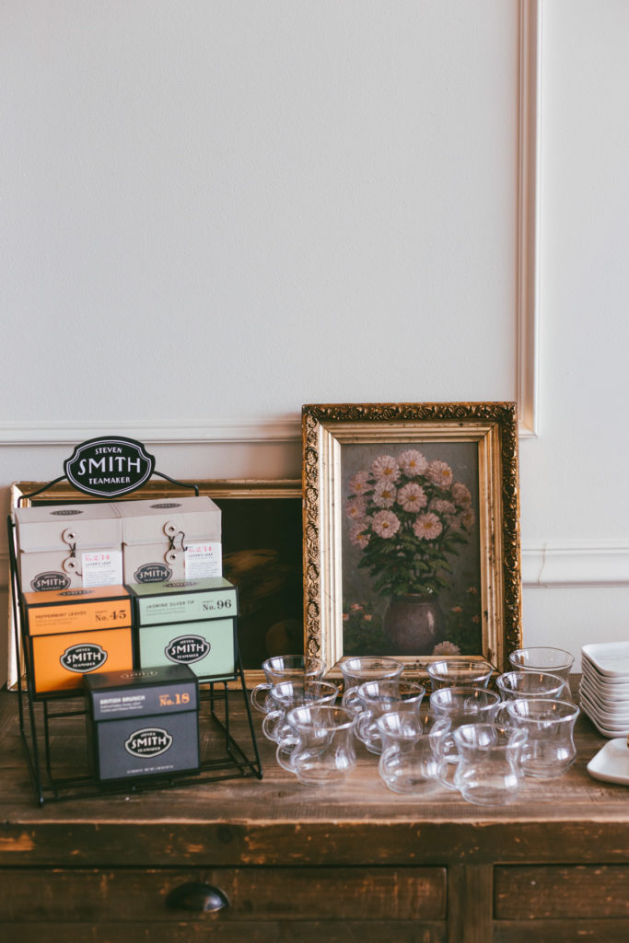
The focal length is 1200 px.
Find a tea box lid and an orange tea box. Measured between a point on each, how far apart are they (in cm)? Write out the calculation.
Tea box lid: at (142, 692), depth ≈ 98.5 cm
Orange tea box: at (76, 635), depth ≈ 101.3 cm
Difference across the image ≈ 7.3 cm
Depth difference = 101.3 - 98.5 = 2.8 cm
Straight-line distance = sqrt(difference across the image^2 + depth difference^2) = sqrt(7.3^2 + 2.8^2) = 7.8 cm
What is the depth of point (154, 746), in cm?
99.7
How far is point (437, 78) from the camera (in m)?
1.224
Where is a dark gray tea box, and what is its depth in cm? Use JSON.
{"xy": [144, 722], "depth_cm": 99.1}
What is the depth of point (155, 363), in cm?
125.1
